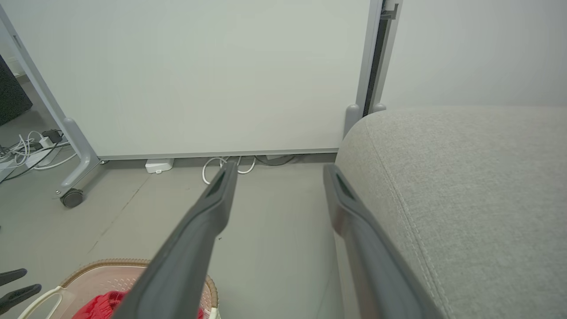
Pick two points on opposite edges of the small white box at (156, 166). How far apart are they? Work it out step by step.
Physical span ≈ 9.8 cm
Opposite edges: (145, 166), (172, 166)
Apparent span = 172 - 145 = 27 px
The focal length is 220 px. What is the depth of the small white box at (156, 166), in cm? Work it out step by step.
Distance from the camera = focal length * physical span / apparent span = 220 * 9.8 / 27 = 79.9 cm
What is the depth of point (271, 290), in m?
0.474
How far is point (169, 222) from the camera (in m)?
0.633
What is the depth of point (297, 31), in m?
0.541
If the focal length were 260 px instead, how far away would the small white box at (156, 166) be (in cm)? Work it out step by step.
Distance from the camera = focal length * physical span / apparent span = 260 * 9.8 / 27 = 94.4 cm
